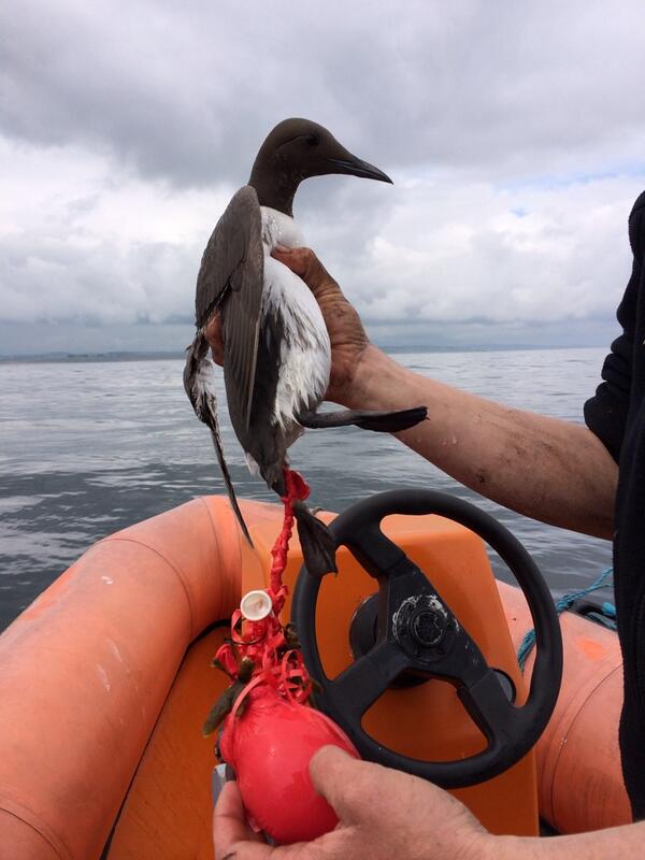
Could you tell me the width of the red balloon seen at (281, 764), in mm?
approx. 142 mm
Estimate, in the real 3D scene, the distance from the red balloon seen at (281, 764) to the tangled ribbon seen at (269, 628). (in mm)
approx. 138 mm
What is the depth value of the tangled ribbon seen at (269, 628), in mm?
approx. 899 mm
